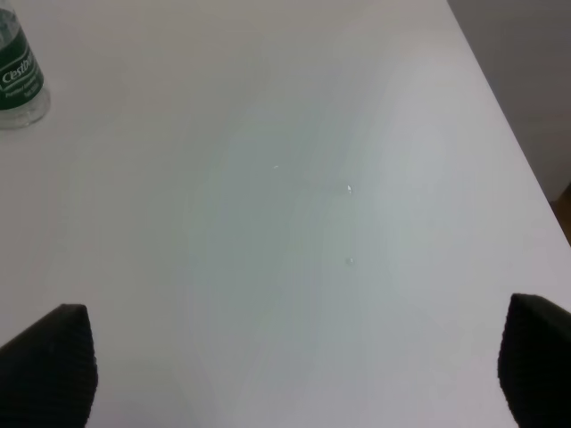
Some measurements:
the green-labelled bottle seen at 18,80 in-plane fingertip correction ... left 7 inches, up 1 inch
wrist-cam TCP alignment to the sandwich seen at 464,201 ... can't see any sandwich
